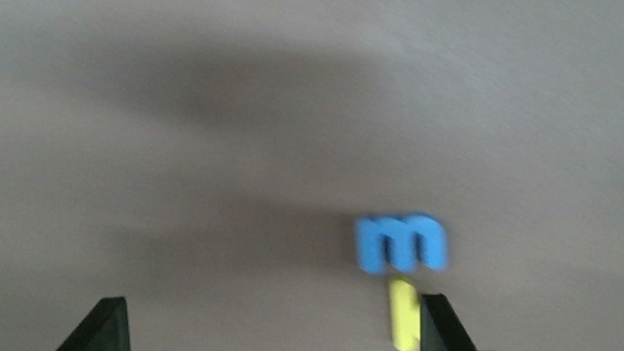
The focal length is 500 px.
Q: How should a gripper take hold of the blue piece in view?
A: Gently, by its opposite edges.
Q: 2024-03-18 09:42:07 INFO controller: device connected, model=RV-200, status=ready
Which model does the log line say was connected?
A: RV-200
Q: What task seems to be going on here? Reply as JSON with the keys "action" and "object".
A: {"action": "grasping or placing", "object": "small yellow piece"}
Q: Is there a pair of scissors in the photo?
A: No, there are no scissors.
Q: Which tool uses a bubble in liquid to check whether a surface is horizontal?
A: A spirit level.
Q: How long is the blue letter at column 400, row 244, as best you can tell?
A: 1.5 inches.
